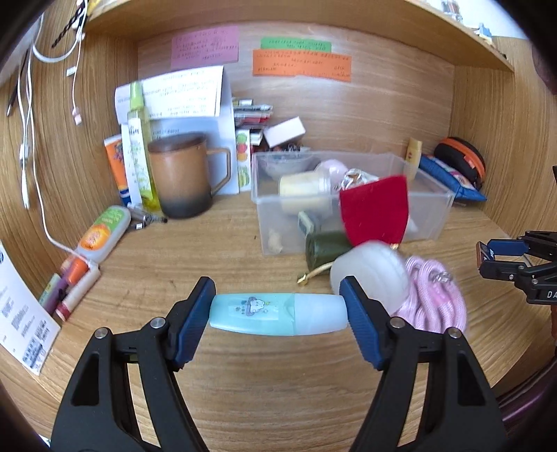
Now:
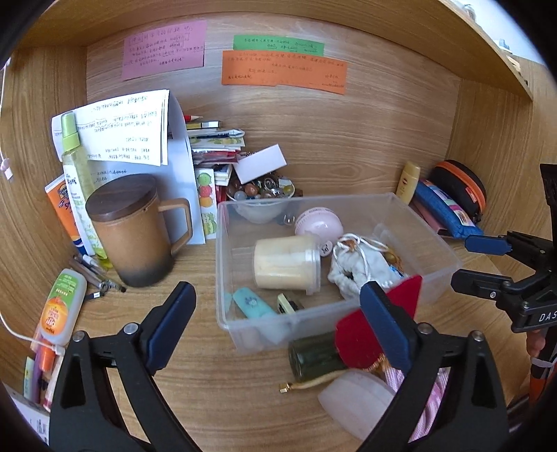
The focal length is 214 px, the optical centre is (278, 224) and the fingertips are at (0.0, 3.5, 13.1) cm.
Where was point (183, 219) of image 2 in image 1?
[224, 165]
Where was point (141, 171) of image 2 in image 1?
[192, 129]
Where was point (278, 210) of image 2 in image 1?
[299, 168]
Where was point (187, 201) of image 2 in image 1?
[229, 150]
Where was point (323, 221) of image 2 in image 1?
[334, 167]
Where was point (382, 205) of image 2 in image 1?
[385, 164]
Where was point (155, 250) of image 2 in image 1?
[200, 184]
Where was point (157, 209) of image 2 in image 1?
[205, 152]
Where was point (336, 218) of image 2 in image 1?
[345, 167]
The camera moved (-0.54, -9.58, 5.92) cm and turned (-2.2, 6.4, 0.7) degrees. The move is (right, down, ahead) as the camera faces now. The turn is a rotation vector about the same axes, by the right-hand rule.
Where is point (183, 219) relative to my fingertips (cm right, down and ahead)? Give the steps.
Match in image 1: (224, 165)
Lens distortion: small
Without the rotation = (224, 165) rotated by (2.2, -6.4, -0.7) degrees = (196, 155)
Parallax in y = 155 − 219 = -64 px
Pixels from centre = 155 − 224 = -69 px
Depth = (focal length × move down − pixels from centre × move ahead) / parallax = (214 × (-9.58) − (-69) × 5.92) / (-64) = (-2050.12 − (-408.48)) / (-64) = -1641.64 / (-64) = 25.7 cm
Right of the camera ≈ -12.2 cm
Down from the camera ≈ -0.6 cm
From the fingertips = (right, down, depth) − fingertips = (-12.2, -0.6, 25.7) − (0.0, 3.5, 13.1) = (-12.2, -4.1, 12.6) cm
Would closing now pinch that exact spot? no
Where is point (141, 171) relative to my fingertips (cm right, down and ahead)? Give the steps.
Match in image 1: (192, 129)
Lens distortion: too large to triangulate
Depth by eye ≈ 21.8 cm
Right of the camera ≈ -16.8 cm
Down from the camera ≈ -6.6 cm
From the fingertips = (right, down, depth) − fingertips = (-16.8, -6.6, 21.8) − (0.0, 3.5, 13.1) = (-16.8, -10.1, 8.7) cm
Would closing now pinch that exact spot? no
